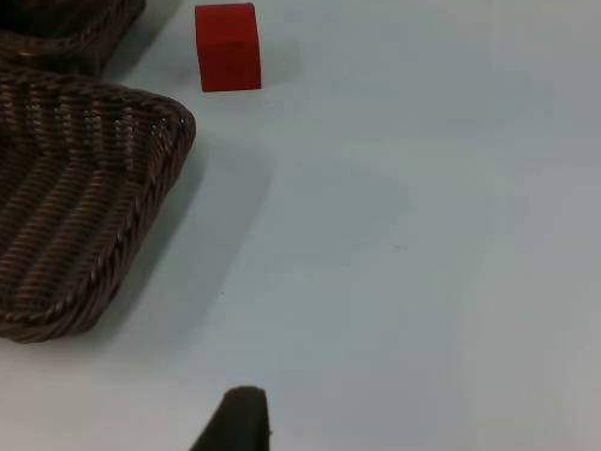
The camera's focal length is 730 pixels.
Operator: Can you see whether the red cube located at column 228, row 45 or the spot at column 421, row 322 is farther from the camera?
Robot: the red cube located at column 228, row 45
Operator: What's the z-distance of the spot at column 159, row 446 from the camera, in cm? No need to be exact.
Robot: 40 cm
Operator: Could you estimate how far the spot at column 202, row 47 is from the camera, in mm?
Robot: 564 mm
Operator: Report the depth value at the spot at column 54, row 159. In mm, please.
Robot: 529 mm
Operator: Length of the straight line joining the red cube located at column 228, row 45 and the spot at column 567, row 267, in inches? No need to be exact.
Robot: 12 in
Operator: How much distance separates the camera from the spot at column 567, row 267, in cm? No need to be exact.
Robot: 48 cm
